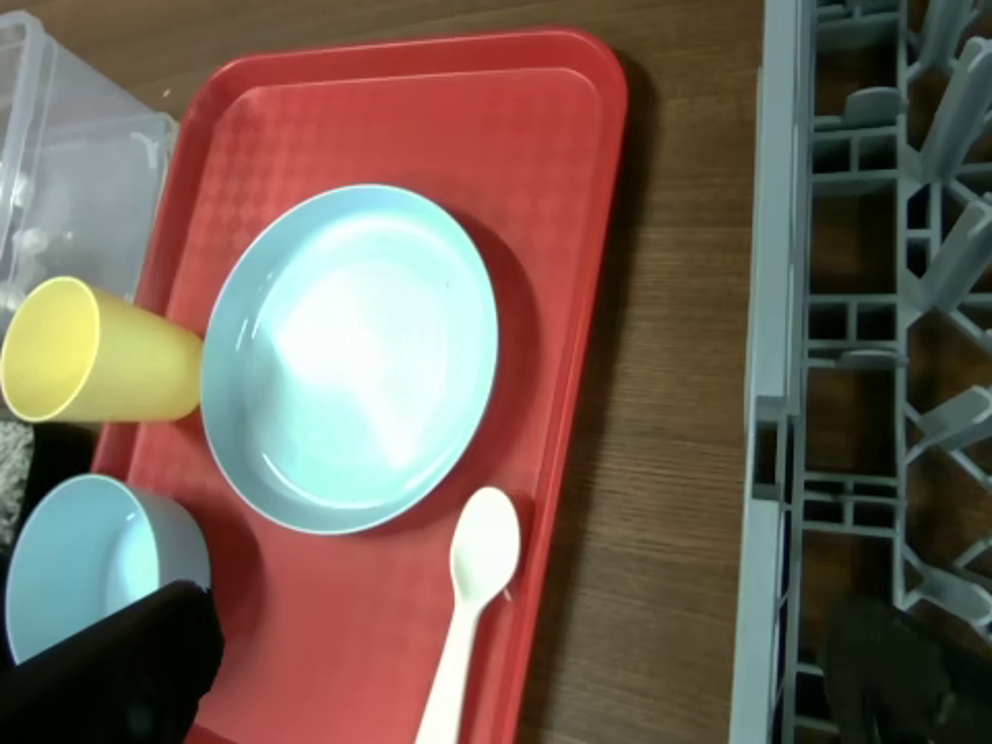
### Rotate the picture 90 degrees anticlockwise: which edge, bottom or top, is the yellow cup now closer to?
bottom

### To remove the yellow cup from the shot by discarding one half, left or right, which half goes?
left

